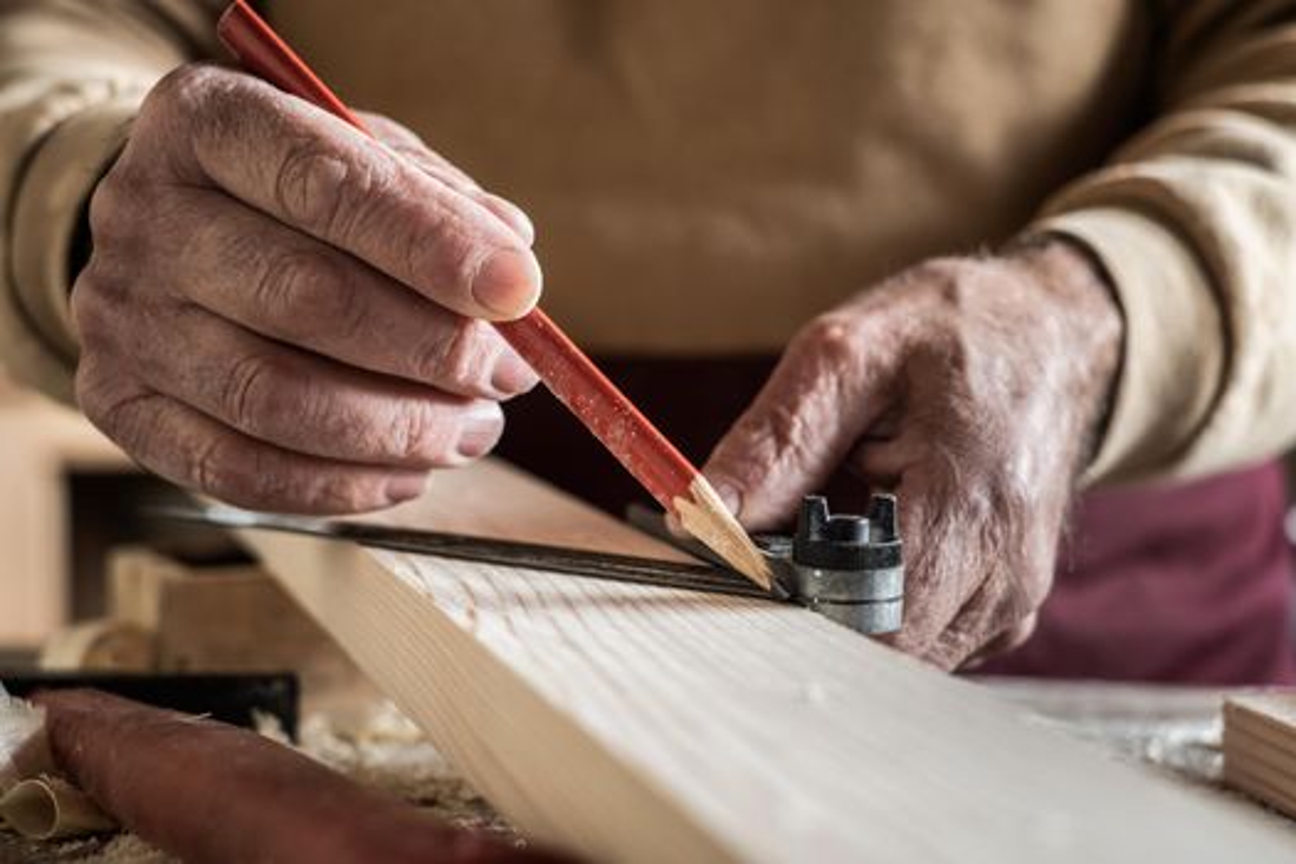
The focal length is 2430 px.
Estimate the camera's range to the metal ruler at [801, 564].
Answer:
~59 centimetres
